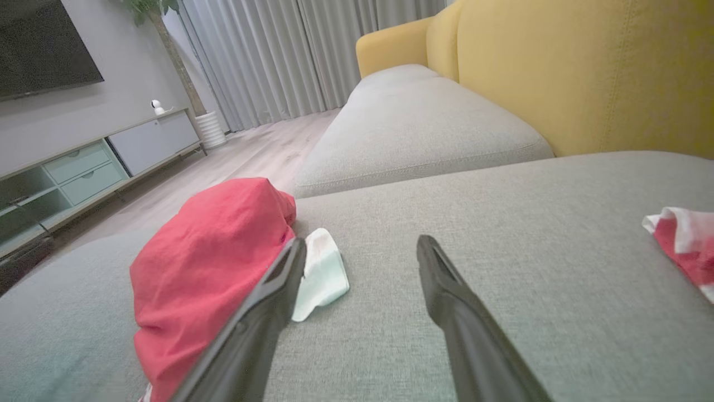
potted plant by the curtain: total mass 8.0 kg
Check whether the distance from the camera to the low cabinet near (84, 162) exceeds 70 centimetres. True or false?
true
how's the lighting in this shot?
It's bright and fairly even, with a slightly washed-out look.
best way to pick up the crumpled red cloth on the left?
pinch a raised fold, lift gently
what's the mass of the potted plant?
The potted plant's total mass is 8.0 kg.
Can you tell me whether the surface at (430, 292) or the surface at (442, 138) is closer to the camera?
the surface at (430, 292)
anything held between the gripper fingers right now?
No, the fingers are open with nothing gripped between them.
